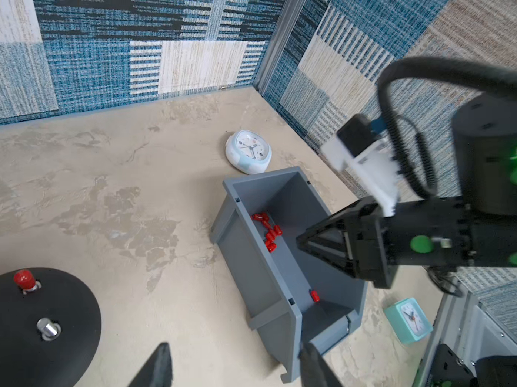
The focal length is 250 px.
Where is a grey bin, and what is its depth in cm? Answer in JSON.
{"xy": [277, 278], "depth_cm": 29.1}
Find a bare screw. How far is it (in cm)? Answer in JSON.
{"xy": [50, 328], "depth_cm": 19.1}
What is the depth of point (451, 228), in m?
0.20
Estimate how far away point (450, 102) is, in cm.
49.2
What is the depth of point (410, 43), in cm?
50.5
